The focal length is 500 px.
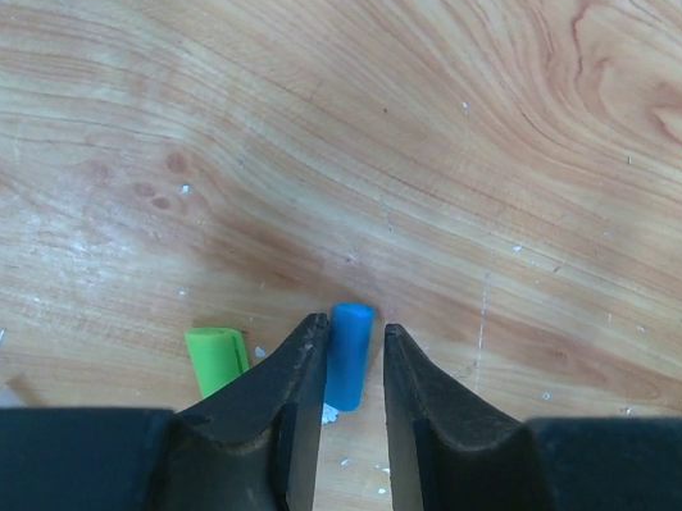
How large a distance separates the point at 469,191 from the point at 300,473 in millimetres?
99

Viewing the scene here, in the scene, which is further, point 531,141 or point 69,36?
point 531,141

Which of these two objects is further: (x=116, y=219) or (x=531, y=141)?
(x=531, y=141)

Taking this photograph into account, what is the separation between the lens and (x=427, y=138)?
0.151m

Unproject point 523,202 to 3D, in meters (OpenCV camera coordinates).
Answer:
(0.060, -0.017, 0.162)

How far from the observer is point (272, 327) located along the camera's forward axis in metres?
0.148

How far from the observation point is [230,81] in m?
0.135

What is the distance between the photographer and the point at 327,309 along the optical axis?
0.496 feet

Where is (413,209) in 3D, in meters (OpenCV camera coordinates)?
(0.022, -0.014, 0.153)

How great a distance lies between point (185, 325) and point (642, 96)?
166mm

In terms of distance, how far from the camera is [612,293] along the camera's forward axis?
17.6 cm

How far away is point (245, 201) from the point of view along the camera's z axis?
14.1cm

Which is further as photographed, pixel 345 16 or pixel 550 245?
pixel 550 245

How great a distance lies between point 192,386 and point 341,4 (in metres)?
0.115

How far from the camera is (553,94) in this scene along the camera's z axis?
0.158m

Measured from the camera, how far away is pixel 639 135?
0.169 m

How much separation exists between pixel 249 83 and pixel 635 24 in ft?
0.417

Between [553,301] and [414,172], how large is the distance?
6.8 cm

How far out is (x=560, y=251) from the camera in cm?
16.8

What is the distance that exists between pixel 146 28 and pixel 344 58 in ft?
0.169

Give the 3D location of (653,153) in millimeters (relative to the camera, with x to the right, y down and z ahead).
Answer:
(109, -36, 171)
